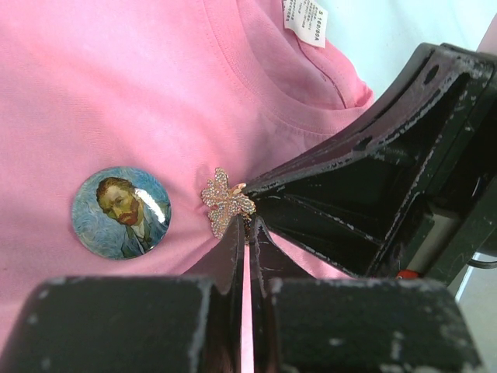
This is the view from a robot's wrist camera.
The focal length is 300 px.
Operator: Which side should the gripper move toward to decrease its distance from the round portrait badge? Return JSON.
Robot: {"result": "left"}
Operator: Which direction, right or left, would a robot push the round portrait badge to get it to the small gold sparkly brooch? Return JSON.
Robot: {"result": "right"}
